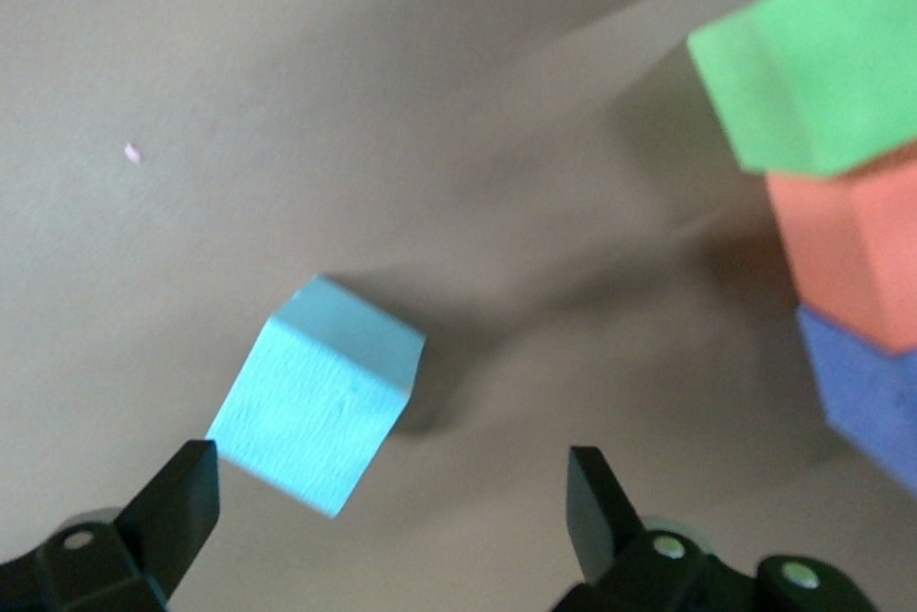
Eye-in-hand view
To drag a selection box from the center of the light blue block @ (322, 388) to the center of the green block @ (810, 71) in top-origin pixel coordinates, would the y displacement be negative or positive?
negative

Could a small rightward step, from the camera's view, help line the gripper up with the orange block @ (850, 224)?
yes

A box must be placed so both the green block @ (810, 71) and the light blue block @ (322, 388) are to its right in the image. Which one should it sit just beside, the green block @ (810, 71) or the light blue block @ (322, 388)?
the light blue block

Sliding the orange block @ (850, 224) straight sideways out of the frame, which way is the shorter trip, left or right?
right

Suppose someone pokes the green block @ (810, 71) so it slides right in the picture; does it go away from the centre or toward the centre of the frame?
away from the centre

